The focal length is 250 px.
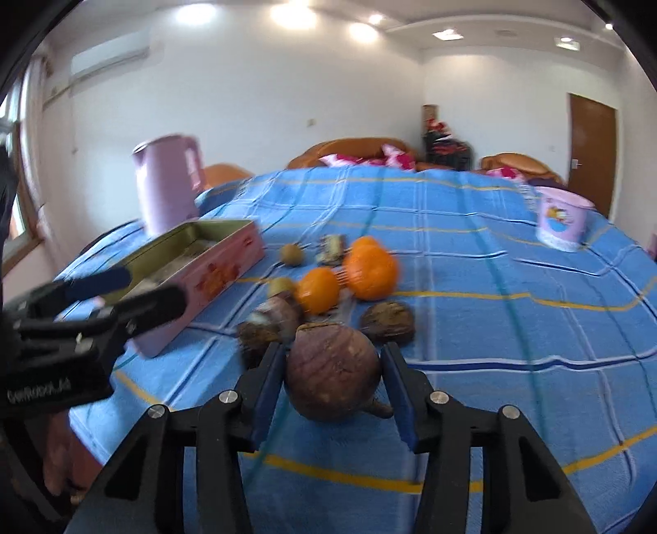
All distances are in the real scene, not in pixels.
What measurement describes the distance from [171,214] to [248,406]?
525 millimetres

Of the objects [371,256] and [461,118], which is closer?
[371,256]

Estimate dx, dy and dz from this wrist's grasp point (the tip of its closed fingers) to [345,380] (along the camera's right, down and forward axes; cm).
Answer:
(0.5, 0.3, -3.2)

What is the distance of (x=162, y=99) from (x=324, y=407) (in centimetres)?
262.9

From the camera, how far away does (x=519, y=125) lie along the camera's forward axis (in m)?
2.454

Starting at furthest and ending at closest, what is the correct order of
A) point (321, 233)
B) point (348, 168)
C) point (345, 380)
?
point (348, 168), point (321, 233), point (345, 380)

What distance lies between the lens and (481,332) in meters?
0.164

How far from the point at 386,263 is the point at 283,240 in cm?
18.1

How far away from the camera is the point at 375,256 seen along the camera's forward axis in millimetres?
201

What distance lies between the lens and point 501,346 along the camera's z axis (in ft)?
0.486

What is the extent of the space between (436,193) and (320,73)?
297.3 centimetres

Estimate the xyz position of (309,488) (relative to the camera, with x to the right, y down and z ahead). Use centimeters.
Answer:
(-1.0, 9.7, 9.0)

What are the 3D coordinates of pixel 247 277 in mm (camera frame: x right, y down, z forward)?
(-90, -6, 263)

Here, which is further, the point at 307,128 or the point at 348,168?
the point at 307,128

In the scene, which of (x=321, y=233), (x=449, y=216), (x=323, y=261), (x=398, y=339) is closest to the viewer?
(x=398, y=339)

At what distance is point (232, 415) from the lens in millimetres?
66

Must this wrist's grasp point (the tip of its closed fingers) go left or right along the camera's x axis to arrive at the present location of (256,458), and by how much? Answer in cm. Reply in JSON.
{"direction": "left", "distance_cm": 4.0}

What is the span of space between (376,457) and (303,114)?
303.3cm

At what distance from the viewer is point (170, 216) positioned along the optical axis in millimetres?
447

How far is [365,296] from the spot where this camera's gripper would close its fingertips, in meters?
0.083

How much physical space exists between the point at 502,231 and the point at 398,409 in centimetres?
35.8

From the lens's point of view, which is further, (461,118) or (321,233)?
(461,118)

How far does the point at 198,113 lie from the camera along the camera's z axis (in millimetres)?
1704

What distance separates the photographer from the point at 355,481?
0.302ft

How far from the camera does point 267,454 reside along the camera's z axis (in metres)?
0.106

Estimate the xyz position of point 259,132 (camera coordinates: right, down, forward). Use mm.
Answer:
(-731, -1542, 2173)

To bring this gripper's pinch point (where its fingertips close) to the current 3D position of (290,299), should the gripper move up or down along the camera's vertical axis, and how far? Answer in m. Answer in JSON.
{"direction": "up", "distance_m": 0.025}
